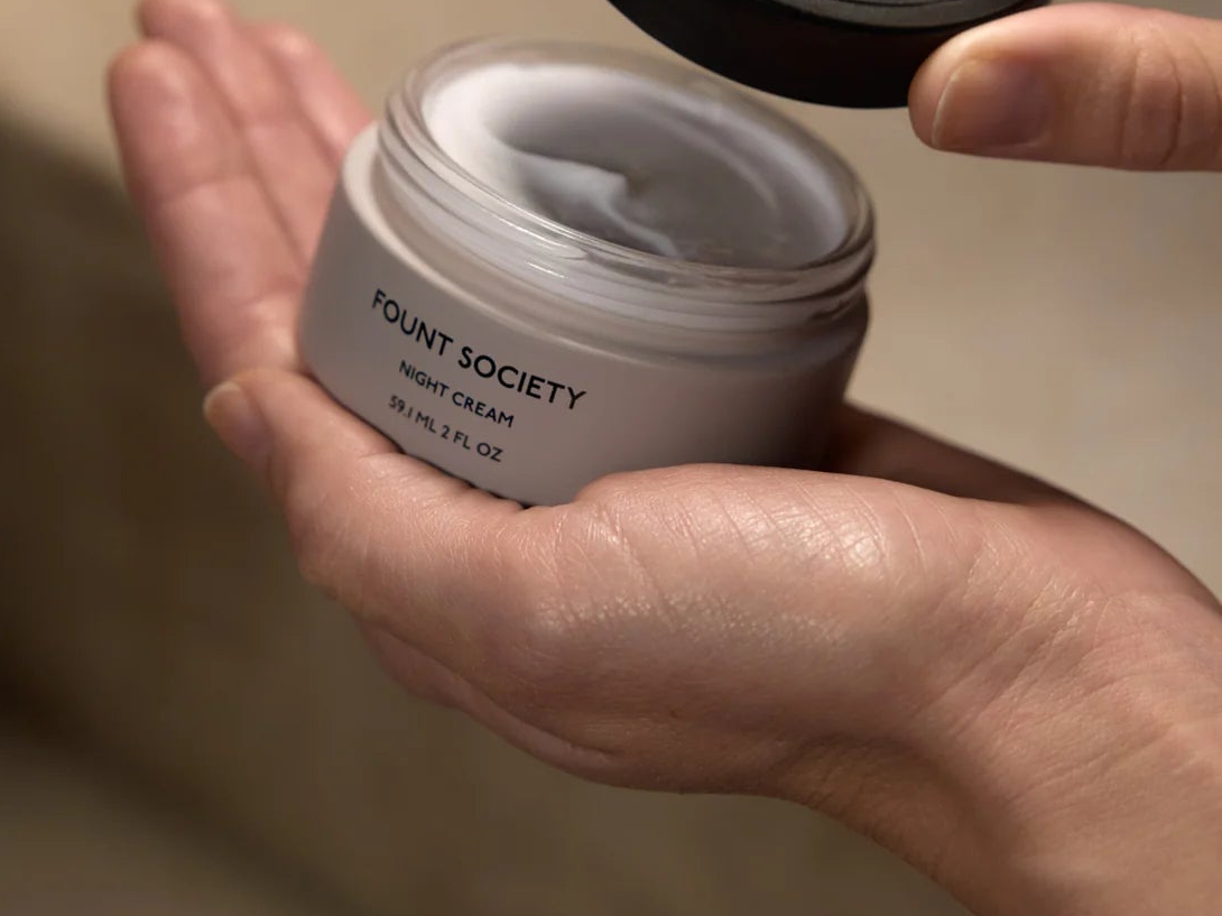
**Question:** How wide must the gripper open to fit around the white jar at 586,271? Report lengths in meters. Digits only.
**Answer:** 0.070

**Question:** How long is it, the jar rim at 593,255? Report lengths in meters. Digits only.
**Answer:** 0.063

**Question:** Looking at this photo, what's the depth of the jar rim at 593,255? Report lengths in meters. Digits only.
**Answer:** 0.394

